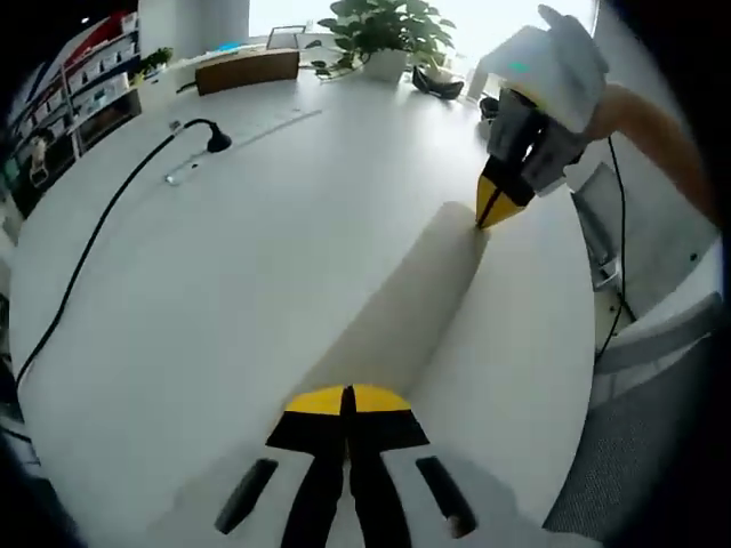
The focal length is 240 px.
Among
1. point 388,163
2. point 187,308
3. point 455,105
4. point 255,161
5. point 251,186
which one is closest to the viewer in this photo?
point 187,308

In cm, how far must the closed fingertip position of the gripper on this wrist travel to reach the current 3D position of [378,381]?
4.0

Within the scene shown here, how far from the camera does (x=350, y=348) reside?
0.163 metres

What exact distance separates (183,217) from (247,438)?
0.713ft

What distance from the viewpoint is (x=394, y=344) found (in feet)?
0.556

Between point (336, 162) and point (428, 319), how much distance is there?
8.44 inches

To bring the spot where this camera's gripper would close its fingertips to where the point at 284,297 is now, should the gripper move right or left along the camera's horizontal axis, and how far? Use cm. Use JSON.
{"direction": "left", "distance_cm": 5.2}

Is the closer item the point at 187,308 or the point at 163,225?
the point at 187,308

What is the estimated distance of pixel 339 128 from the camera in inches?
13.14

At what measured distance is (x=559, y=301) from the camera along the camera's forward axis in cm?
21.8

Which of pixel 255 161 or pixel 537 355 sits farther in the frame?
pixel 255 161

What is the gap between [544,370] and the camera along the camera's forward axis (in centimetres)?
17.1

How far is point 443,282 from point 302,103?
441 mm

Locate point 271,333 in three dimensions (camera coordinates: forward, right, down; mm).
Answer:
(160, -60, 40)

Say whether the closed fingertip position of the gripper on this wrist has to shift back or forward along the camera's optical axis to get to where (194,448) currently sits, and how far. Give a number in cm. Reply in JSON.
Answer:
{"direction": "back", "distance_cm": 1.9}

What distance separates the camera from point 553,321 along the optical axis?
202 millimetres

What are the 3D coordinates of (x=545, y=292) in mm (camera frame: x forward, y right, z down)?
(221, 221, 19)

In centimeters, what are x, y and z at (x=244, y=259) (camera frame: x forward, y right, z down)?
(18.7, -9.4, -1.4)

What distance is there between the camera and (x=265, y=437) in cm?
12.2

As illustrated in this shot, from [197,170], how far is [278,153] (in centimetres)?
11.3

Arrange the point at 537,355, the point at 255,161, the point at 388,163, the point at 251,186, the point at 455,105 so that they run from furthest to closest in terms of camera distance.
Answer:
the point at 455,105 → the point at 388,163 → the point at 255,161 → the point at 251,186 → the point at 537,355

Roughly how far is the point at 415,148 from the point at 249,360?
353 millimetres

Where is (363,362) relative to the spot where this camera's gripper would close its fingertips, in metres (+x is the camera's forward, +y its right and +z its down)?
(0.035, 0.007, 0.008)

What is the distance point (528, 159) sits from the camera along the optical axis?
14.4 centimetres

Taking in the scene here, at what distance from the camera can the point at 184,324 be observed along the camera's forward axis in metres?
0.149

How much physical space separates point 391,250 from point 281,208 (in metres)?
0.113

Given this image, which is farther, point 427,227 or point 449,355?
point 427,227
